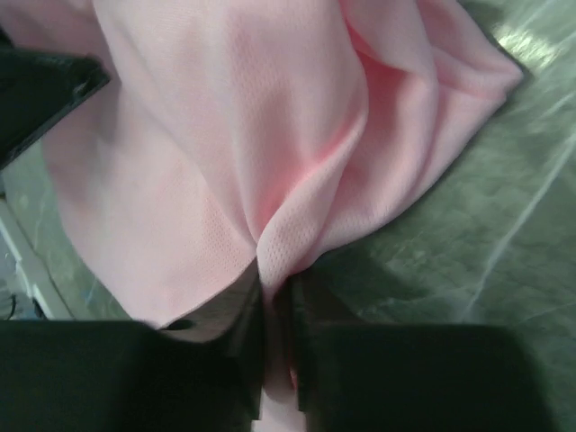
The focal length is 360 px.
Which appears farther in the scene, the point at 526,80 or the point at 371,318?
the point at 371,318

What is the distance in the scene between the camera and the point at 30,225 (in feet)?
1.626

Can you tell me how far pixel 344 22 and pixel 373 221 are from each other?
5.8cm

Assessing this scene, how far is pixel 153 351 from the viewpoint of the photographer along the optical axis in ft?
0.108

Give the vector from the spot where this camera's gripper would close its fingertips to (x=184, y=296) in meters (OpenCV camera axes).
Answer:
(-0.051, 0.023, 0.030)

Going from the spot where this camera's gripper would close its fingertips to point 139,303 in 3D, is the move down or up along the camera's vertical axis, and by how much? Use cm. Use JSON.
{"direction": "down", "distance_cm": 3.5}

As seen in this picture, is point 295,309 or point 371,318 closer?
point 295,309

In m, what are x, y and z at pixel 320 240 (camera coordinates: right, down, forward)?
(0.008, 0.009, 0.114)

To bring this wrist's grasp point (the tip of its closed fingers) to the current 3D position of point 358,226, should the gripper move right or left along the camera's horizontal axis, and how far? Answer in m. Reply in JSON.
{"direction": "right", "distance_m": 0.025}

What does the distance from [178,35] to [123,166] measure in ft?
0.301

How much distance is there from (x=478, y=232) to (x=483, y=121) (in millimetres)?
30

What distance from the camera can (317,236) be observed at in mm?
111

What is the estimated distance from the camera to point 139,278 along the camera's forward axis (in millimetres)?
202

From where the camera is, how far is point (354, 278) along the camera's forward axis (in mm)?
133

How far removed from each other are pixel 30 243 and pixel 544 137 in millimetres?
647

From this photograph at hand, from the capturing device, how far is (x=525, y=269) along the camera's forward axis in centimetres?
9.4

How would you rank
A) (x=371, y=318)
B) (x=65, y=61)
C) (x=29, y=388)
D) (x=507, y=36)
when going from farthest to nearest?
(x=65, y=61) → (x=371, y=318) → (x=507, y=36) → (x=29, y=388)

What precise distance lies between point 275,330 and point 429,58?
9.1cm

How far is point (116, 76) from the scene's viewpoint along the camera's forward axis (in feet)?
0.589

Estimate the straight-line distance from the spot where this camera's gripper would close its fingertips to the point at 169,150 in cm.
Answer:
7.5

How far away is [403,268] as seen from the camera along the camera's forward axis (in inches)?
4.66

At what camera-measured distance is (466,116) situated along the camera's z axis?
9.0 centimetres

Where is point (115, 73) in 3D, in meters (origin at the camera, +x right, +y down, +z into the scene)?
(-0.092, -0.072, 0.179)

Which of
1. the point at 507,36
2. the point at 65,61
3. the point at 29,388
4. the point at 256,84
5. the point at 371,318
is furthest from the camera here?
the point at 65,61

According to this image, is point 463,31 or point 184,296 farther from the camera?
point 184,296

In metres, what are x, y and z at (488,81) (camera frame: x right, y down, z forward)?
(0.047, -0.032, 0.085)
